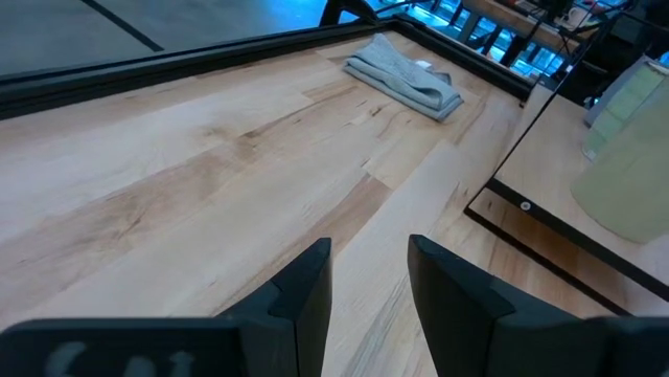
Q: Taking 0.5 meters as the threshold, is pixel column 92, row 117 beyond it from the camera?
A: nope
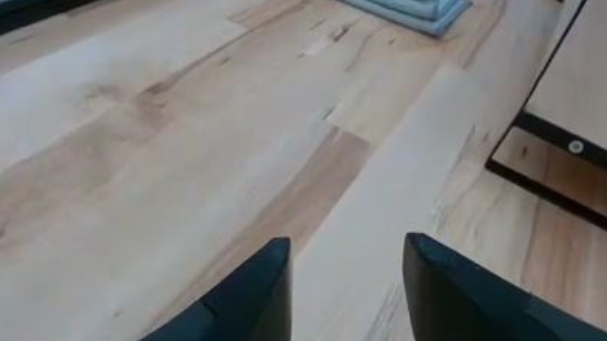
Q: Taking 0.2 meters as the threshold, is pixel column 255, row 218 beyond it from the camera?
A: yep
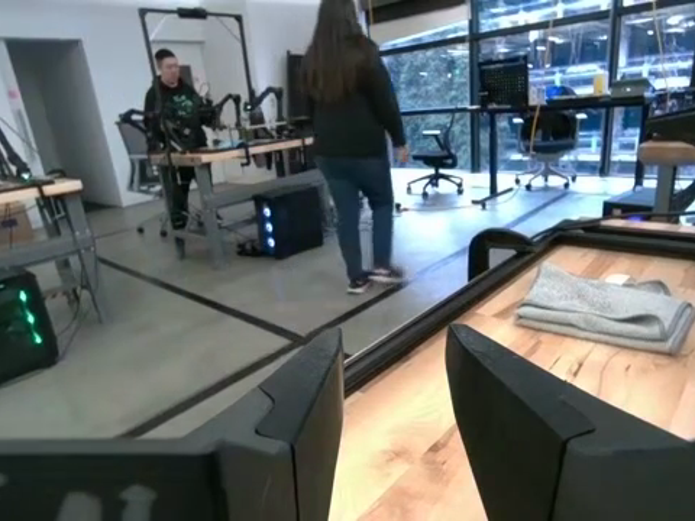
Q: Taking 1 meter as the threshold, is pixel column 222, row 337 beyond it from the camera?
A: yep
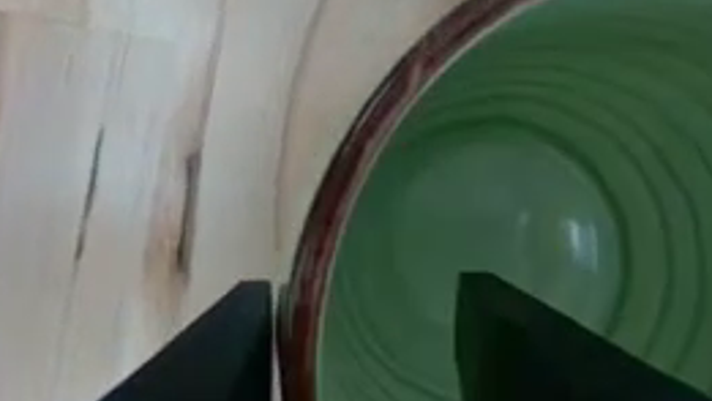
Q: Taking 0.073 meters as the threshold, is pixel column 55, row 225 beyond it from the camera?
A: yep
